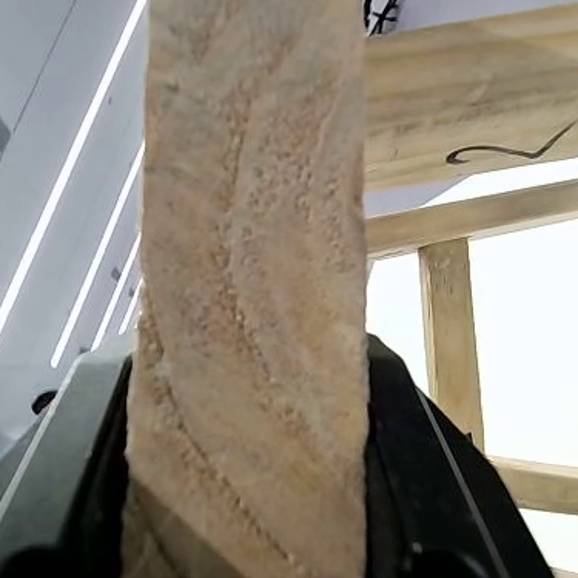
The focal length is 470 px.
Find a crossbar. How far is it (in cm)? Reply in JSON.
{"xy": [492, 218], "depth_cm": 17.9}
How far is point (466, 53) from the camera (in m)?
0.108
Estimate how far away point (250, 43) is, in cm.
6.7
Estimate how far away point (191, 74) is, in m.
0.066
